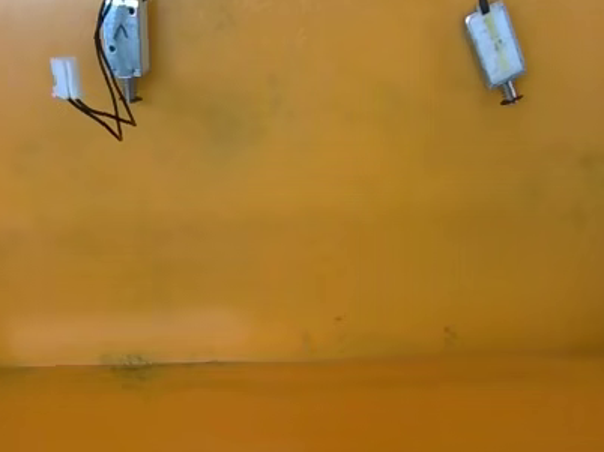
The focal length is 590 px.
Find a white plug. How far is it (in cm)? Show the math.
Position in the image: (65, 75)
Edges: (64, 58), (68, 100)
Span in the image = √((68 − 64)² + (100 − 58)²) = 42 px
Actual span ≈ 1.2 cm
Depth = focal length × actual span ÷ span in the image = 590 × 1.2 ÷ 42 = 16.9 cm
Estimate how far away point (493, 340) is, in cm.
20.9
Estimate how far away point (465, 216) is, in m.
0.192
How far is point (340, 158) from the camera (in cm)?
18.6
